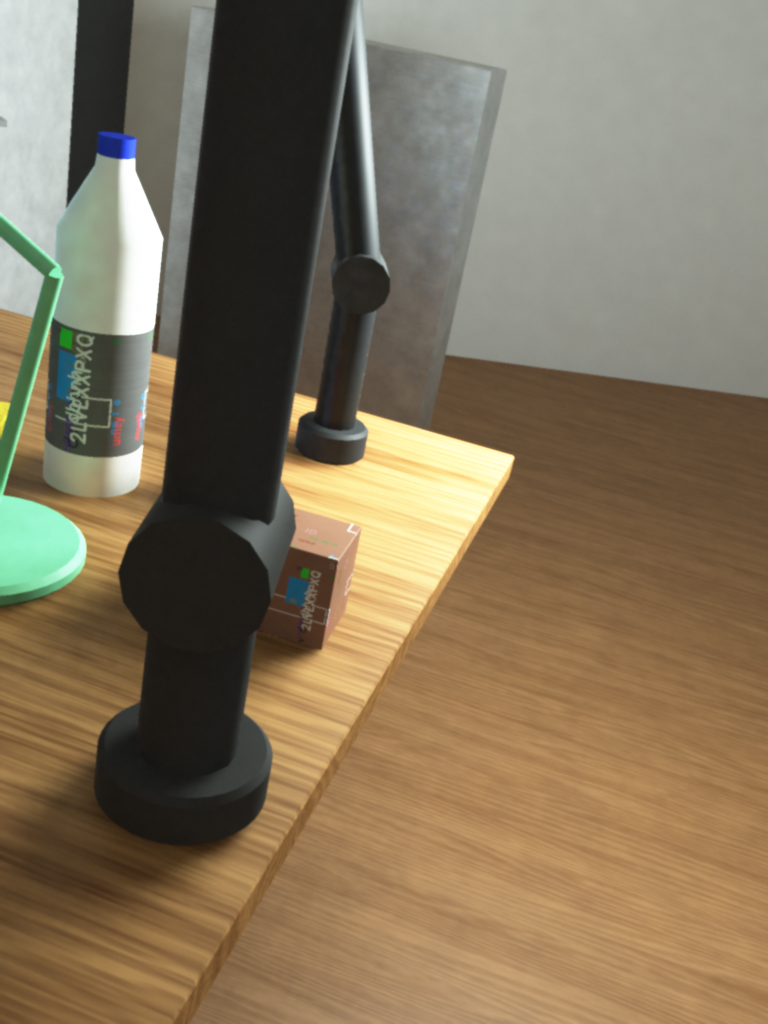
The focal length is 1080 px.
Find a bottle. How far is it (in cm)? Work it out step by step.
Position in the image: (102, 329)
Endpoints: (94, 496), (115, 133)
Apparent size = √((115 − 94)² + (496 − 133)²) = 364 px
True size ≈ 31.4 cm
Distance = focal length × true size / apparent size = 1080 × 31.4 / 364 = 93.2 cm
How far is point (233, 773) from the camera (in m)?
0.63
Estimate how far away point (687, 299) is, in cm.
378.0
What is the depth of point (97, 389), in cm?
93.9
